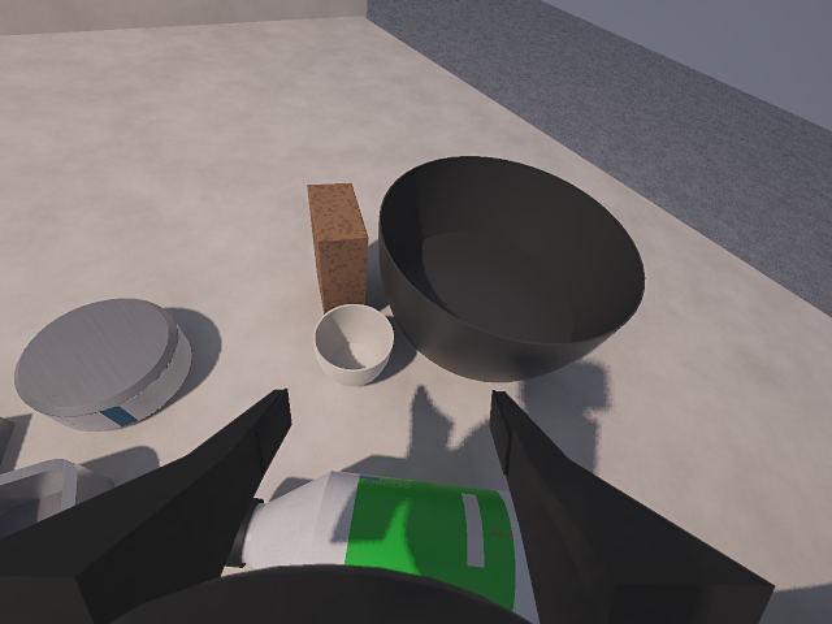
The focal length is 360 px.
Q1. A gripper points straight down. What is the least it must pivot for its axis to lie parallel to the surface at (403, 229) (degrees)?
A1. 14°.

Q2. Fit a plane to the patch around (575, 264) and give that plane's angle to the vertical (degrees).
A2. 14°.

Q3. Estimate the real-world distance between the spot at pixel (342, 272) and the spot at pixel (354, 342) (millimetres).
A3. 65 mm.

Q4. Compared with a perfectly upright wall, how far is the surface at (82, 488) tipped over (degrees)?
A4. 1°.

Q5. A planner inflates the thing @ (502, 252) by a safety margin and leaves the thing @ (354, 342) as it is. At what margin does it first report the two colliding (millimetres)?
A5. 11 mm.

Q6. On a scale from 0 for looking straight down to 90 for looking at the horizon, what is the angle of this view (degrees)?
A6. 37°.

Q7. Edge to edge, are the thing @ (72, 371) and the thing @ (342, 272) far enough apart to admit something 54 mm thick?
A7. Yes.

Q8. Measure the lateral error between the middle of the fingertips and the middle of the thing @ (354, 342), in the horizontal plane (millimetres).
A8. 86 mm.

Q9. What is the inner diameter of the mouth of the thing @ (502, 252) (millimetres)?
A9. 201 mm.

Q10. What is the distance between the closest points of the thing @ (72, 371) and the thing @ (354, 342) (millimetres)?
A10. 88 mm.

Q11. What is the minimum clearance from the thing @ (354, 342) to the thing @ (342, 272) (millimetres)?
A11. 12 mm.

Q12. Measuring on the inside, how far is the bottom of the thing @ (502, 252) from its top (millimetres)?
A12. 79 mm.

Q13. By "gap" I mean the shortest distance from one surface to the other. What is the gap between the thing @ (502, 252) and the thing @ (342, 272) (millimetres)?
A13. 11 mm.

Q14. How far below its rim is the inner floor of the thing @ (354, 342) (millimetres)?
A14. 40 mm.

